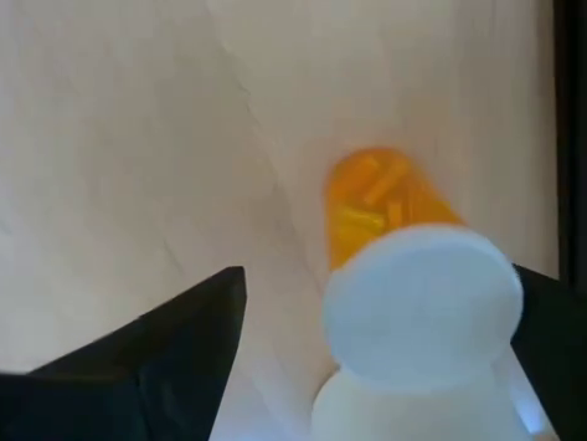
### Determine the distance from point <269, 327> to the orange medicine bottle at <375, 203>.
88 millimetres.

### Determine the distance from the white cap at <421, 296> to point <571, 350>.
30 millimetres.

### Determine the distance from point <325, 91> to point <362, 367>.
85 millimetres.

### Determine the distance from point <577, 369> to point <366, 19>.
106 millimetres.

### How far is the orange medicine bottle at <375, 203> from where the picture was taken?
117 millimetres.

